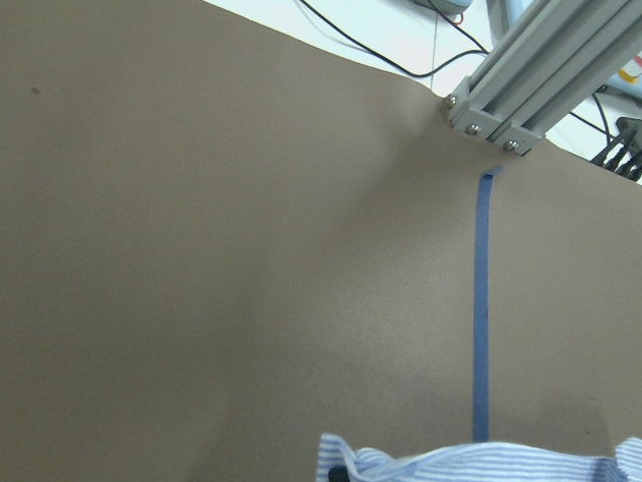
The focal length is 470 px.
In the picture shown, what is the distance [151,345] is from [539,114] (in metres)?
0.283

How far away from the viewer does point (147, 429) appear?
0.200 m

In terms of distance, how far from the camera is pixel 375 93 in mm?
337

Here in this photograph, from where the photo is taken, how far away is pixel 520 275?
309 millimetres

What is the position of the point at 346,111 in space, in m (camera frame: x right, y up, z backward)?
(0.018, 0.088, -0.320)

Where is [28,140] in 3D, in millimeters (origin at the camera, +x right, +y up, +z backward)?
(-147, 50, -238)

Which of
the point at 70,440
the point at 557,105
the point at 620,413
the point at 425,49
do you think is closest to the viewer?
the point at 70,440

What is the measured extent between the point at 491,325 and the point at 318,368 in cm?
11.4

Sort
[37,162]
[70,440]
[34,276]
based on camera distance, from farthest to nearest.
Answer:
1. [37,162]
2. [34,276]
3. [70,440]

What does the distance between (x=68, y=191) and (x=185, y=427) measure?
0.127 m

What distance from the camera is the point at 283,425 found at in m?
0.219

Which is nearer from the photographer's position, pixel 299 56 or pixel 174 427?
pixel 174 427

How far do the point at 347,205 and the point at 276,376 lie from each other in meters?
0.111

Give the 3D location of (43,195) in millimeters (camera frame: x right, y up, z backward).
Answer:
(-134, 22, -228)

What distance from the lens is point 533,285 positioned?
12.18 inches

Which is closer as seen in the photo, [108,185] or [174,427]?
[174,427]

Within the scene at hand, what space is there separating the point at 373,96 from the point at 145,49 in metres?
0.152

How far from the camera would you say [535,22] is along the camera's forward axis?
26.8 cm

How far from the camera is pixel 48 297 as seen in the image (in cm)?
21.0

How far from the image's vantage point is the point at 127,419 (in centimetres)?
19.9

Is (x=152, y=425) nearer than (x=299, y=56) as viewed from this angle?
Yes

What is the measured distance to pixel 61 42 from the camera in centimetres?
26.9

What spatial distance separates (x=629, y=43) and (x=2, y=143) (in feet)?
1.100
